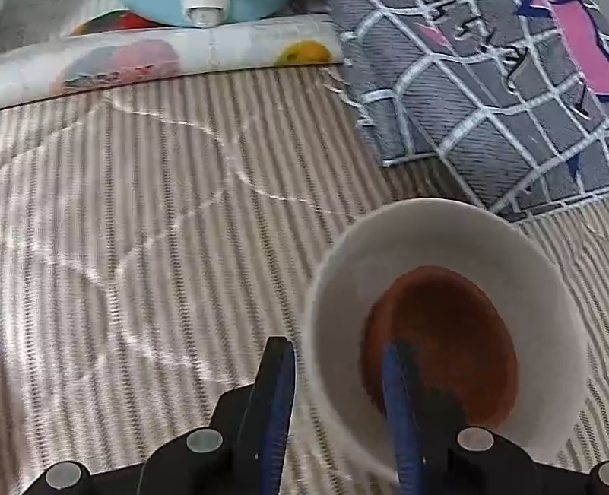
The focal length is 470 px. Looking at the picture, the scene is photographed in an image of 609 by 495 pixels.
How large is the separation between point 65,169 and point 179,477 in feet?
0.728

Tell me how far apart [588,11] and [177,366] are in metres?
0.418

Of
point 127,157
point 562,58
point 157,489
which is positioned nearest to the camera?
point 157,489

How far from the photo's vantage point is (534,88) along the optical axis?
11.31 inches

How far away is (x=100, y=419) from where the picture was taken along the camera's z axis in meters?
0.183

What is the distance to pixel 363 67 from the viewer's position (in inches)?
10.45

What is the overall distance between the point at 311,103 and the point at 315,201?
0.077 meters

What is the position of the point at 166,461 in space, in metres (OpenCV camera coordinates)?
(-0.024, 0.036, 0.072)

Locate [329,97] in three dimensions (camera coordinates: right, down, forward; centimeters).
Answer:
(1.6, -9.8, 29.7)

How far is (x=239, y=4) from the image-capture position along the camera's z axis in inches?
11.24

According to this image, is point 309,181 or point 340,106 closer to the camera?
point 309,181

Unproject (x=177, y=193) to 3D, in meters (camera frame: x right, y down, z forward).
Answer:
(-0.068, -0.029, 0.244)

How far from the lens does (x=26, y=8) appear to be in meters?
0.304

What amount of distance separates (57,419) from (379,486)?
0.146m

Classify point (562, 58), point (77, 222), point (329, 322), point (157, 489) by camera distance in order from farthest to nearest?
point (562, 58) > point (77, 222) > point (329, 322) > point (157, 489)

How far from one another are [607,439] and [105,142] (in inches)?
13.34

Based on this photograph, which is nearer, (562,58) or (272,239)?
(272,239)

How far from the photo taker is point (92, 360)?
0.195 m

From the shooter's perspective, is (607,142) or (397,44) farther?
(607,142)

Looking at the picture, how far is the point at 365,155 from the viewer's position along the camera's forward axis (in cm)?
27.9

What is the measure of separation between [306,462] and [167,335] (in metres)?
0.084

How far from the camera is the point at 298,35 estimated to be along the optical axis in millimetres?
283

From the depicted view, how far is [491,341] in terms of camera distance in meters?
0.189
